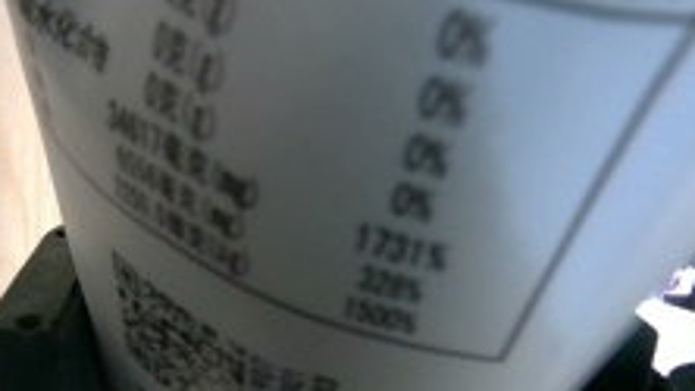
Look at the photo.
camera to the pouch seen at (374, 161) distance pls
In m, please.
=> 0.049m
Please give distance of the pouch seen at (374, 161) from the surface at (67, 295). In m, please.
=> 0.046m
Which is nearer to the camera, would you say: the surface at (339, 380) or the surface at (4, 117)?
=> The surface at (339, 380)
